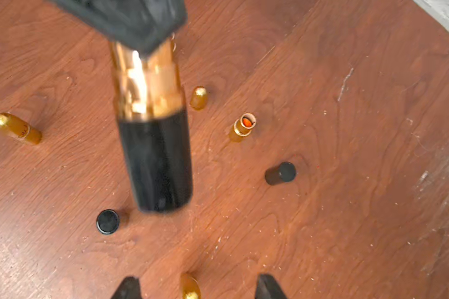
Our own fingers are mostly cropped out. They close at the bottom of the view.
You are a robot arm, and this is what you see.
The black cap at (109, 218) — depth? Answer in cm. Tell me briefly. Roughly 25.8 cm from the viewpoint.
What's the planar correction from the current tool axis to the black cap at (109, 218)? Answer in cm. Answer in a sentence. Move the gripper 8.1 cm to the left and 9.5 cm down.
